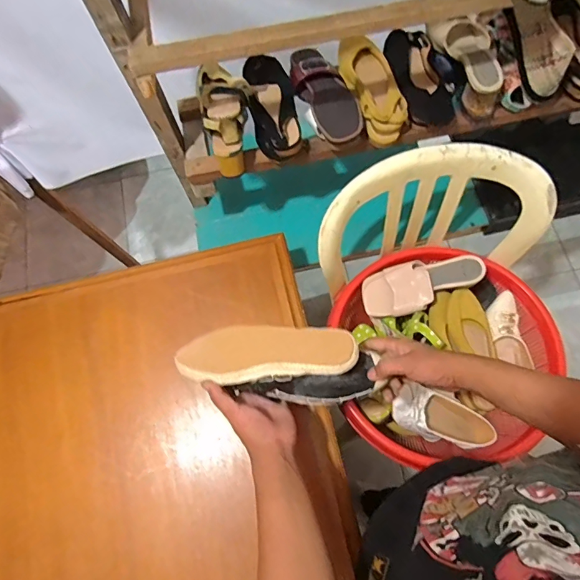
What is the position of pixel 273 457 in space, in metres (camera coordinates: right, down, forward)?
(-0.020, 0.209, 0.520)

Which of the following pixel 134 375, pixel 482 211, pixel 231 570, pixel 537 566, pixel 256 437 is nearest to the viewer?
pixel 537 566

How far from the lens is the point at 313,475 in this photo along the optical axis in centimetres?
66.6

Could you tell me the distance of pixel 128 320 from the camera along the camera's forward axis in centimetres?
76.9

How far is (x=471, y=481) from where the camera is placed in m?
0.406

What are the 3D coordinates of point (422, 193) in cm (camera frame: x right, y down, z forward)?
(25.0, -18.1, 80.8)

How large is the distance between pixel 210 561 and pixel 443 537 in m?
0.453

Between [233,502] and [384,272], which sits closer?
[233,502]

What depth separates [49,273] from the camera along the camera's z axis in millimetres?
1565

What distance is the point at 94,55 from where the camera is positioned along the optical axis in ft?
2.555

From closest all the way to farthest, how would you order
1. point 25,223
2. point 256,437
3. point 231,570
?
1. point 256,437
2. point 231,570
3. point 25,223

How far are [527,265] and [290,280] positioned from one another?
107.5 cm

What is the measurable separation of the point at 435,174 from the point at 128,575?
2.696 ft

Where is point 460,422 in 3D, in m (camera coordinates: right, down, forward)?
(0.344, 0.267, 0.844)

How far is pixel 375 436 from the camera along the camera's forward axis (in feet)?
2.535

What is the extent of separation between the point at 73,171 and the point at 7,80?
0.204m

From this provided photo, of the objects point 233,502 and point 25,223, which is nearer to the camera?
point 233,502

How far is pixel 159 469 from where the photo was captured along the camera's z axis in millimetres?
684

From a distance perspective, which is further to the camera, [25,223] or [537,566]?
[25,223]

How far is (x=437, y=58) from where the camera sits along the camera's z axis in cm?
82.3

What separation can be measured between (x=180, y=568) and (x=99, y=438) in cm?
24.1

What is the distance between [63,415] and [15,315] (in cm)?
20.4

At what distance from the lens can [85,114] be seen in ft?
2.821
